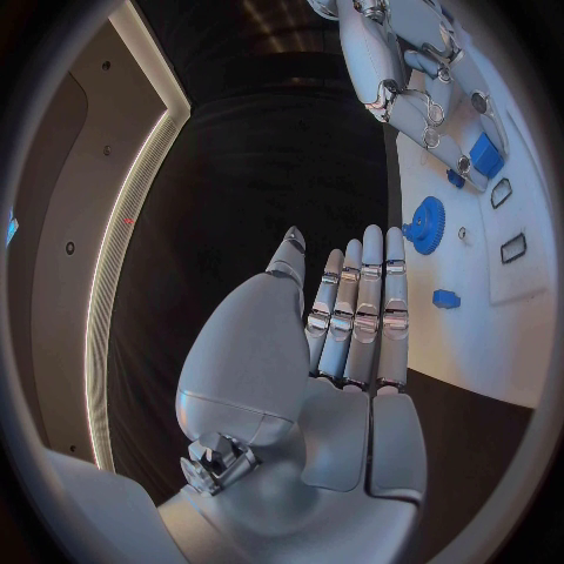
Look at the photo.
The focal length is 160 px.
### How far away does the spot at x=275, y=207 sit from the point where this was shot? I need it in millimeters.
Roughly 657 millimeters.

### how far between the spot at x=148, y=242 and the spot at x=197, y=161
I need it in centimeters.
Roughly 51.2 centimeters.

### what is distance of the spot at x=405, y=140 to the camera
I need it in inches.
Roughly 8.4 inches.

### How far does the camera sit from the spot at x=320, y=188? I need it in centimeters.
Roughly 63.8 centimeters.

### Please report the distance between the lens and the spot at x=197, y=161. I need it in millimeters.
Roughly 784 millimeters.

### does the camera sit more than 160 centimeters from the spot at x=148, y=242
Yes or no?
No.

